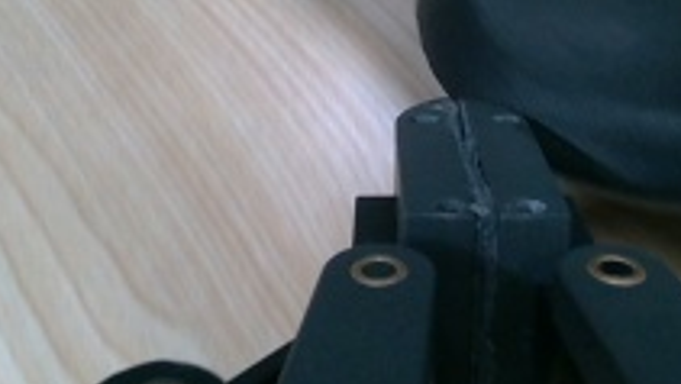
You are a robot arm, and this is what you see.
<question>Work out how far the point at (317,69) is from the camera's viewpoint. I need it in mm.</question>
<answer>159mm</answer>
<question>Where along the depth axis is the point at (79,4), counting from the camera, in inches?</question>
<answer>7.6in</answer>
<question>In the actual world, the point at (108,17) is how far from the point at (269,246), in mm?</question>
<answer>87mm</answer>
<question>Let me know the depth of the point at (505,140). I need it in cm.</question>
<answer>9.0cm</answer>
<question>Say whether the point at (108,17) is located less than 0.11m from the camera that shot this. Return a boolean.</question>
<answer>false</answer>
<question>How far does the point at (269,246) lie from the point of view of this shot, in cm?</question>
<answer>14.3cm</answer>
